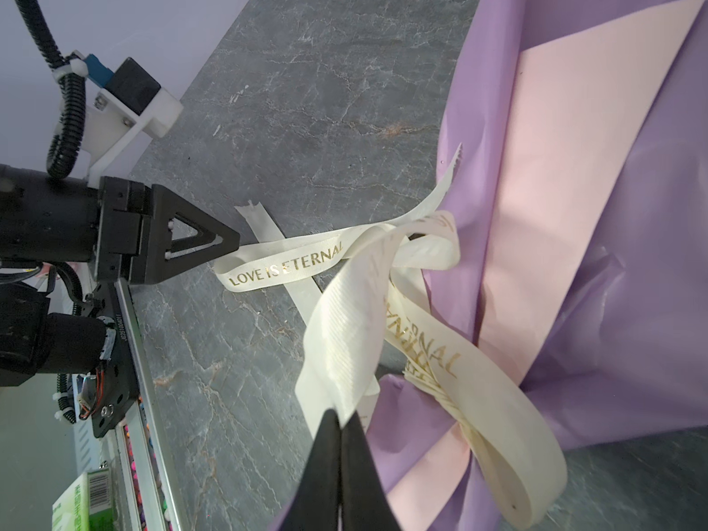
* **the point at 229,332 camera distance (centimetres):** 28.1
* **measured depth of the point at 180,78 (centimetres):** 49.0
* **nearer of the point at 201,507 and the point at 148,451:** point at 201,507
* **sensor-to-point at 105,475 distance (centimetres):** 29.5
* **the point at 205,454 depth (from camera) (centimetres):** 25.6
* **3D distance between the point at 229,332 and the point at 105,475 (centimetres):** 19.3
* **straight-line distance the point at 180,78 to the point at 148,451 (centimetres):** 52.5
